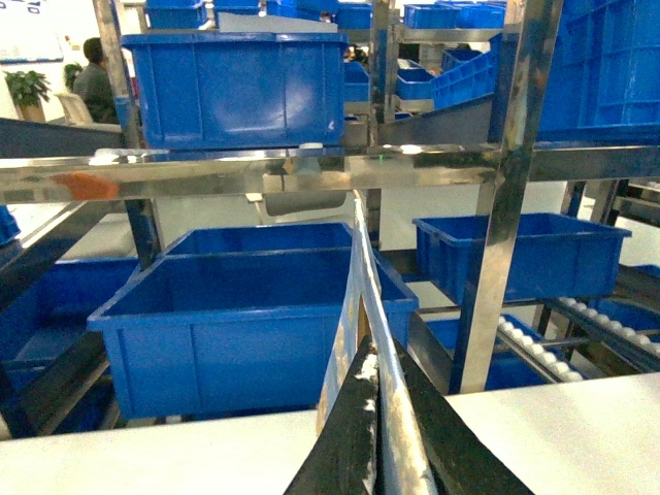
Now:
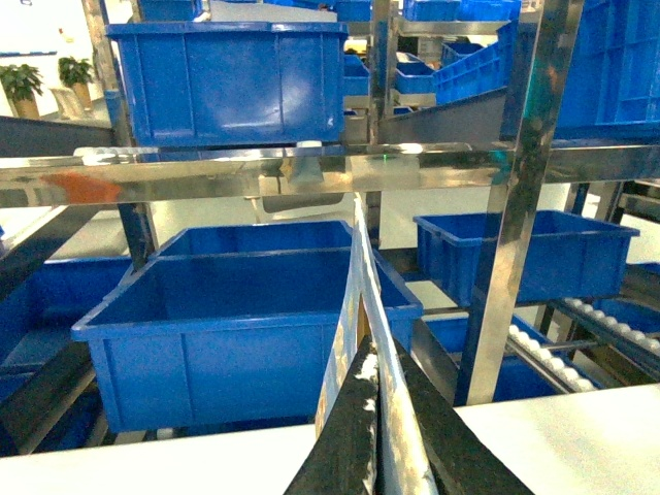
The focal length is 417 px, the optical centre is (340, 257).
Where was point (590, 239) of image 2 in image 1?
[584, 240]
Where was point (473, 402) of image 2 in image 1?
[466, 391]
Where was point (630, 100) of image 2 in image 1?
[608, 105]
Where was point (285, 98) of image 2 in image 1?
[288, 104]
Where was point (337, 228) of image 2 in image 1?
[338, 229]
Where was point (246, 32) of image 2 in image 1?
[253, 42]
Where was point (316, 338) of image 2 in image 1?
[317, 330]
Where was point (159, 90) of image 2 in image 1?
[170, 96]
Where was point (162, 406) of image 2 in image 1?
[171, 394]
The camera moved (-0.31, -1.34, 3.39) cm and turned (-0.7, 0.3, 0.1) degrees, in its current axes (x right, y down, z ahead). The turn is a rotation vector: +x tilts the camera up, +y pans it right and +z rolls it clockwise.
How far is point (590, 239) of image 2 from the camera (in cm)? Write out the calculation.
In image 1: (584, 240)
Lens distortion: small
Without the rotation = (584, 240) rotated by (0.7, -0.3, -0.1) degrees = (581, 235)
Shift in x = 581 - 590 = -9 px, too small to triangulate
Depth ≈ 99.2 cm
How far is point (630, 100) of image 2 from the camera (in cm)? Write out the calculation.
In image 1: (608, 105)
Lens distortion: small
Without the rotation = (608, 105) rotated by (0.7, -0.3, -0.1) degrees = (606, 99)
Shift in x = 606 - 630 = -24 px
Pixels from centre = 606 - 340 = 266 px
Depth = (focal length · move right - pixels from centre · move ahead) / shift = (417 · (-0.31) - 266 · 3.39) / (-24) = (-129.27 - 901.74) / (-24) = -1031.01 / (-24) = 43.0 cm
